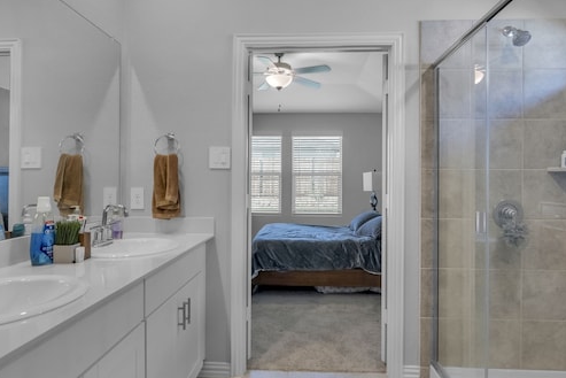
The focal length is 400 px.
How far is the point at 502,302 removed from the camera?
173cm

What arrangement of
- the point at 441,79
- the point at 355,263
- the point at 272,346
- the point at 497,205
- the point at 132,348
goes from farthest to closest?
the point at 355,263 → the point at 272,346 → the point at 441,79 → the point at 497,205 → the point at 132,348

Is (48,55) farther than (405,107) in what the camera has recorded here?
No

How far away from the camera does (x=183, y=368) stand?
1.86 meters

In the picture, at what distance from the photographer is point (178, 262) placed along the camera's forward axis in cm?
180

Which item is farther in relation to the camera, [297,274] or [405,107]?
[297,274]

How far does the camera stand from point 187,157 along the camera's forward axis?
2.40 m

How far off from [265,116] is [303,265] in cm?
338

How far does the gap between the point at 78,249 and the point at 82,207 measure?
0.55 m

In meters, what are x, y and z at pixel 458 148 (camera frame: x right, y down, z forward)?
(0.92, -0.21, 2.05)

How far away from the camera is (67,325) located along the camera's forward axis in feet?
3.11

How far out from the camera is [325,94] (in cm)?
572

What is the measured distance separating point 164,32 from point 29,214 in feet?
4.32

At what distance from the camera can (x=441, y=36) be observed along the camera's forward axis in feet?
7.52

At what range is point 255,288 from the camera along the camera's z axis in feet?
13.8

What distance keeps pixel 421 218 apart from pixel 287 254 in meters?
2.08

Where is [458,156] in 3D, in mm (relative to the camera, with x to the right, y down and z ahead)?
(918, -167, 2052)

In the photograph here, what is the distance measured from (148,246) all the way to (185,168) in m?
0.56

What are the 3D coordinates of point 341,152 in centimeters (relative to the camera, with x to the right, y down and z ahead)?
(99, -61, 668)

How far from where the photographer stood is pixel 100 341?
3.66 feet

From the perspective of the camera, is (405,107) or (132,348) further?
(405,107)

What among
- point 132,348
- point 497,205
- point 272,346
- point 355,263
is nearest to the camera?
point 132,348

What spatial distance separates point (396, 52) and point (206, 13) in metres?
1.14
